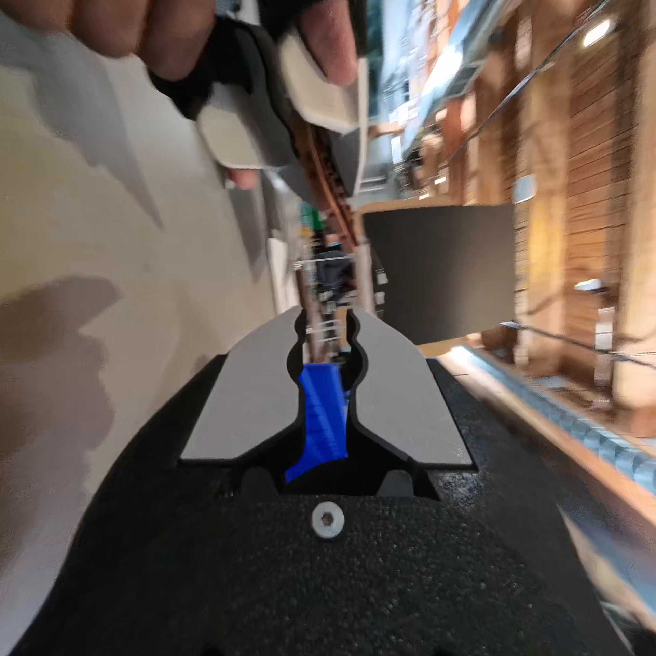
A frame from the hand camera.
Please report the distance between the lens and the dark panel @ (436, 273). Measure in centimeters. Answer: 59.6 cm.
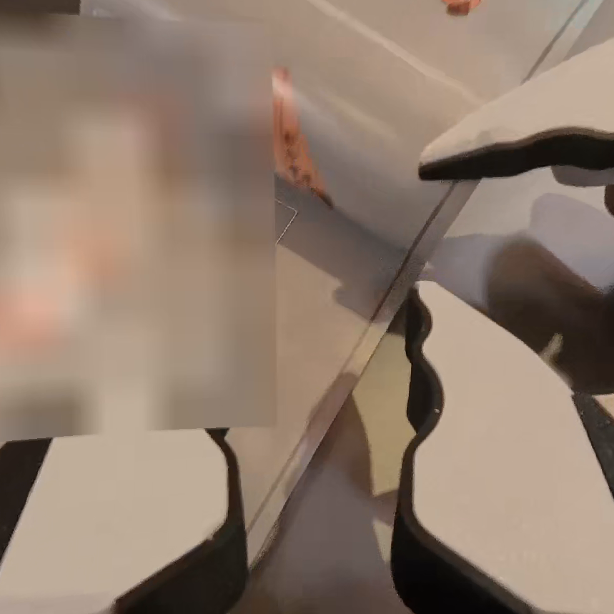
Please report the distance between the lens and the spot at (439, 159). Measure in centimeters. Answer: 13.7 cm.
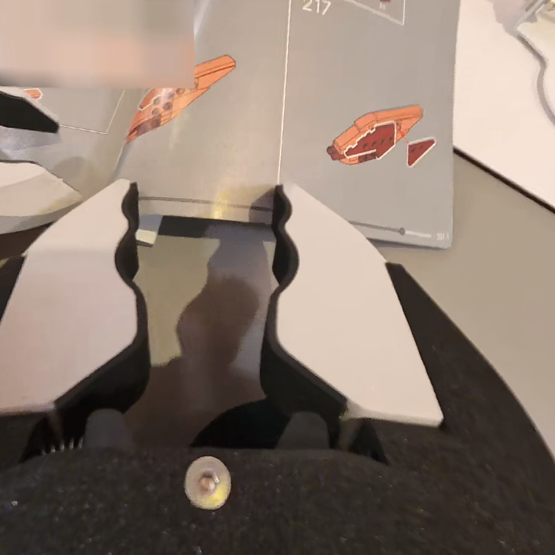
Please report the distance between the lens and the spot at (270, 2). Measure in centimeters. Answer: 14.1 cm.
